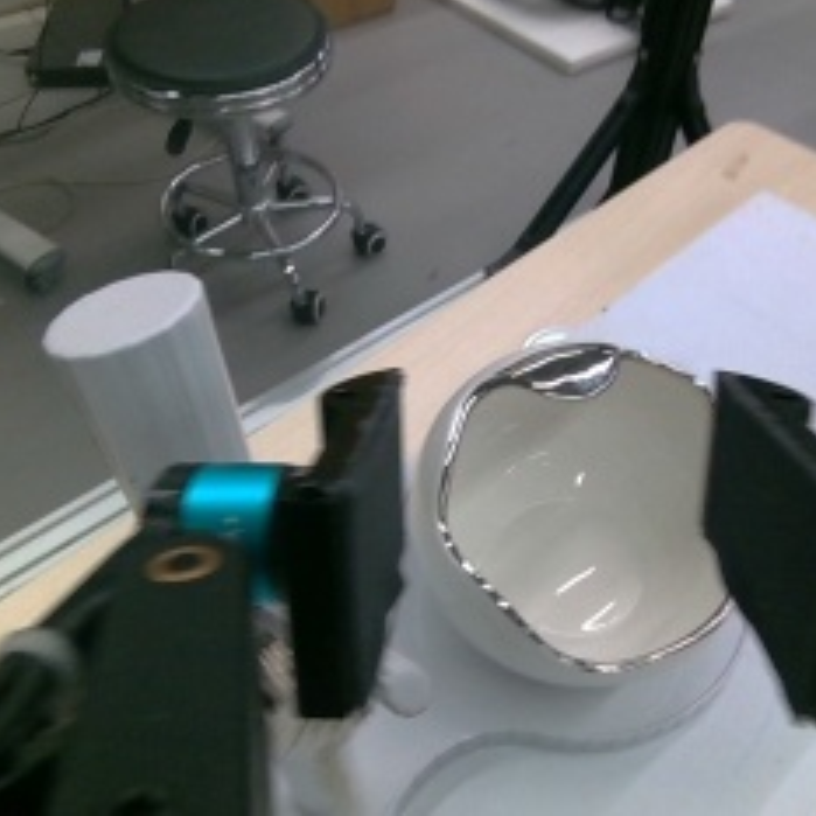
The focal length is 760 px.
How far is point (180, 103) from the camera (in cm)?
100.9
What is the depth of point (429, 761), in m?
0.293
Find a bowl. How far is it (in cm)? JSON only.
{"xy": [569, 565], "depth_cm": 34.4}
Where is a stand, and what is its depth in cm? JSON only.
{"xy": [656, 110], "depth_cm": 129.3}
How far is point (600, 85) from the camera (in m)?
1.960
